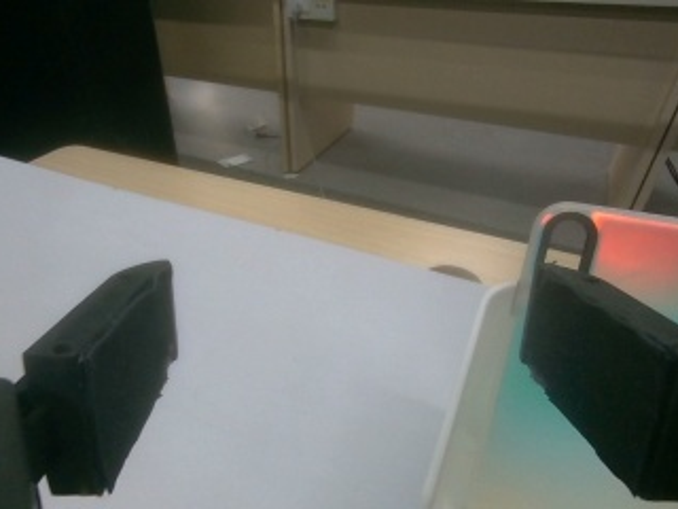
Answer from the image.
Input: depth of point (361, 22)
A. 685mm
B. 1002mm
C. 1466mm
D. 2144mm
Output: C
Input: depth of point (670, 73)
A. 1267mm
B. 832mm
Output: A
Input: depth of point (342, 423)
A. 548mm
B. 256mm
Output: B
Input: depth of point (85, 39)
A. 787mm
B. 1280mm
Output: B
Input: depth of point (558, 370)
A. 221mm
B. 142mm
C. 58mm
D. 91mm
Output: D
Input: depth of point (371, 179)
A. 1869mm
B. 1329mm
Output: A
